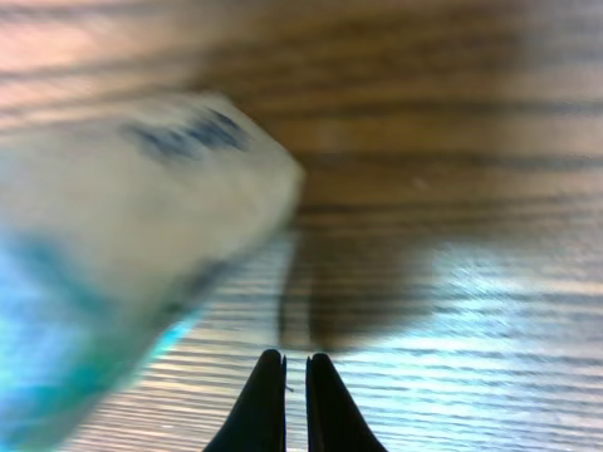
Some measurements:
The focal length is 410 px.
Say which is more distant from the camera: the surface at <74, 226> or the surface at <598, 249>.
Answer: The surface at <74, 226>.
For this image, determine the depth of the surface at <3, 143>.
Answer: 0.10 metres.
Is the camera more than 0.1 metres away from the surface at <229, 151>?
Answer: No.
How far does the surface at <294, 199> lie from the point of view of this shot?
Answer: 0.09 metres.
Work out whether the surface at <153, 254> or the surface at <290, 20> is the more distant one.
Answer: The surface at <153, 254>.
